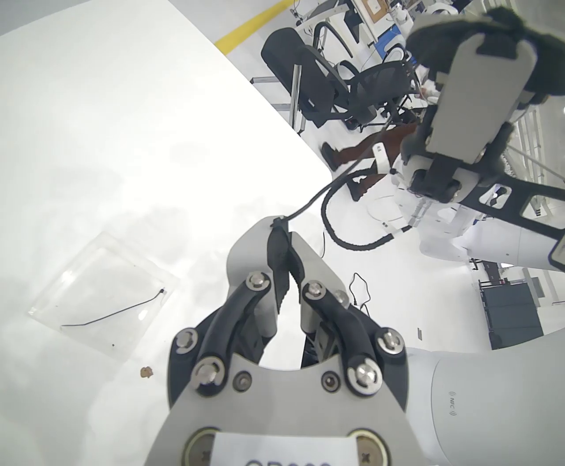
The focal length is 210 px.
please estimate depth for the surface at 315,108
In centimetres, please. 103.1 centimetres
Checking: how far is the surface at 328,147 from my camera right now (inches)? 85.1 inches
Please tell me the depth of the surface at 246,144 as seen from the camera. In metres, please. 0.429 metres
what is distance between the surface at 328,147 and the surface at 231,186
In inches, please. 79.7 inches
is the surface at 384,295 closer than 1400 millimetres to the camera Nope
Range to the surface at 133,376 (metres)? 0.215 metres
